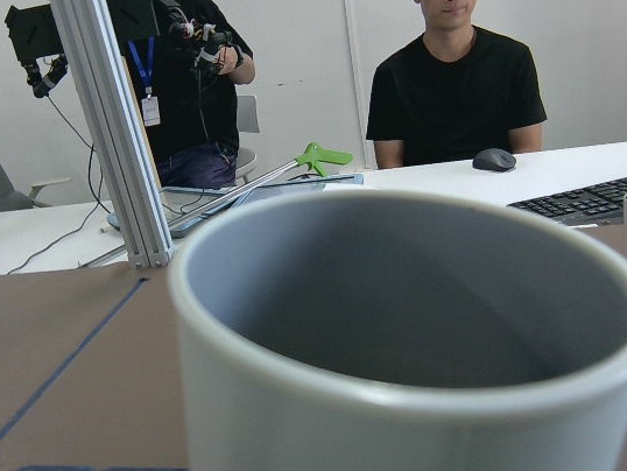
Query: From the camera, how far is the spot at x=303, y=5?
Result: 2.391 meters
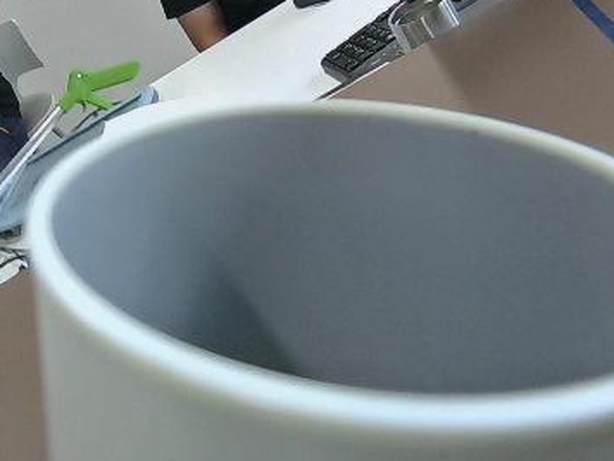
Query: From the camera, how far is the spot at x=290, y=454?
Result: 0.071 meters
